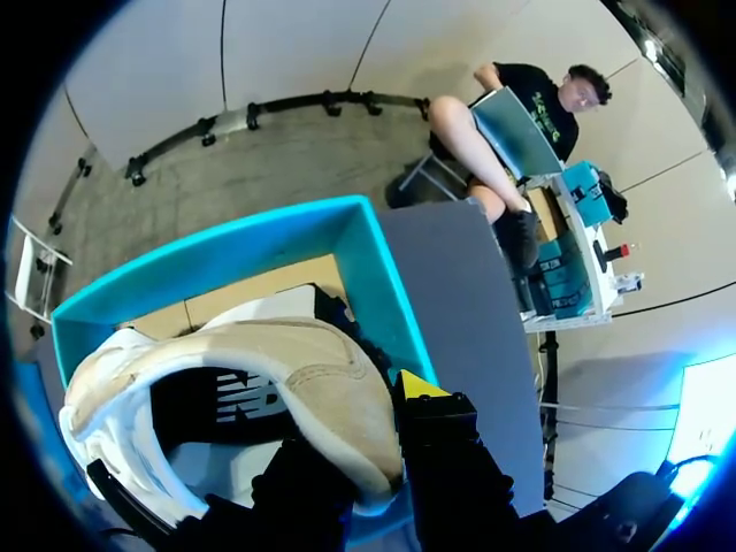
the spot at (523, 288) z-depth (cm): 125.9
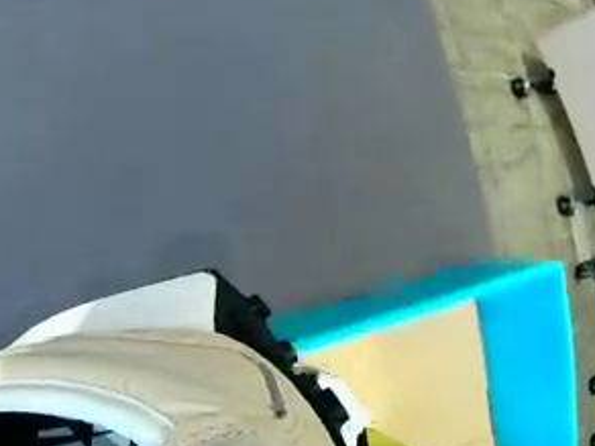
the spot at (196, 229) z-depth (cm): 38.9
